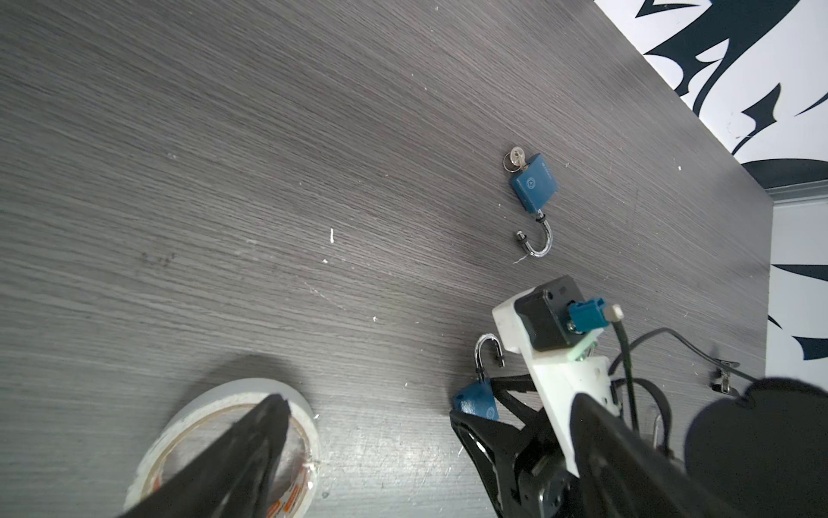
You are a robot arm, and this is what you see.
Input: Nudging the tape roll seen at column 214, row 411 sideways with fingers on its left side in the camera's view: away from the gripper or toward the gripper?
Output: toward the gripper
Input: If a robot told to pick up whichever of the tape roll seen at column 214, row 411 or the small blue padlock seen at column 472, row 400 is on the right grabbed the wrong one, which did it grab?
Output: the tape roll
